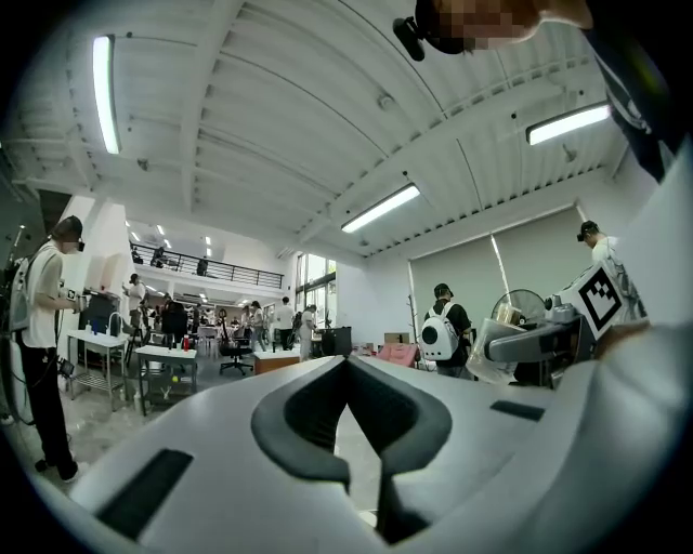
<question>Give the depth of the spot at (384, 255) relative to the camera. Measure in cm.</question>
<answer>386.7 centimetres.</answer>
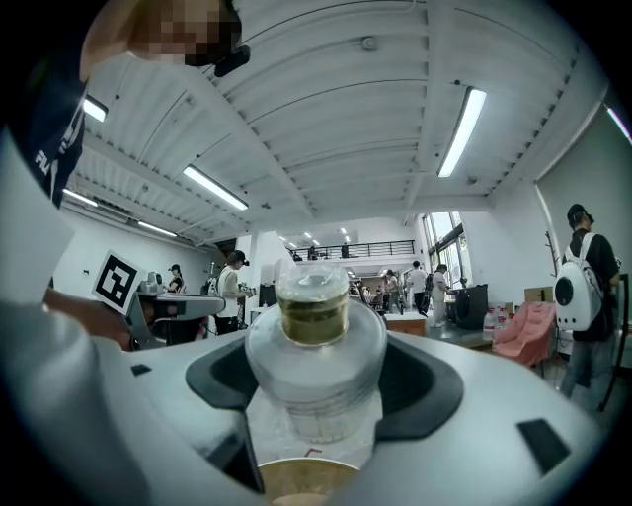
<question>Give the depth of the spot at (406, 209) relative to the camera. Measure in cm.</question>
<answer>256.2 centimetres.</answer>
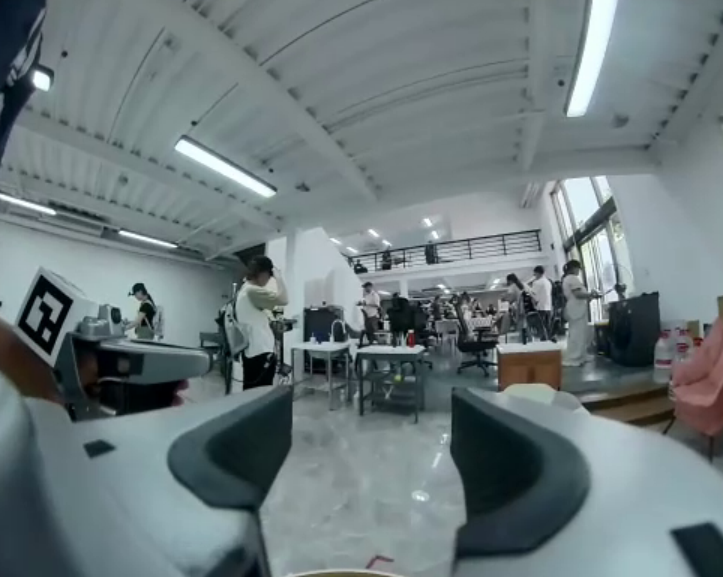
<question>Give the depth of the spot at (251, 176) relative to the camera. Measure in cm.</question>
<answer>208.2 centimetres.</answer>
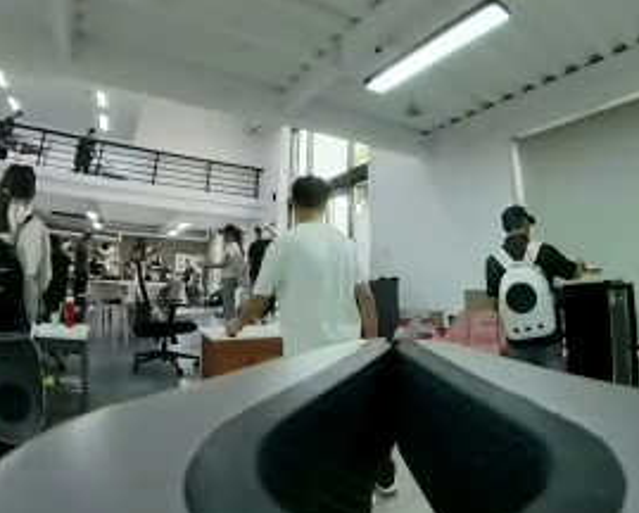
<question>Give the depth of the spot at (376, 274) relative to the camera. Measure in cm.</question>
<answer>490.5 centimetres.</answer>
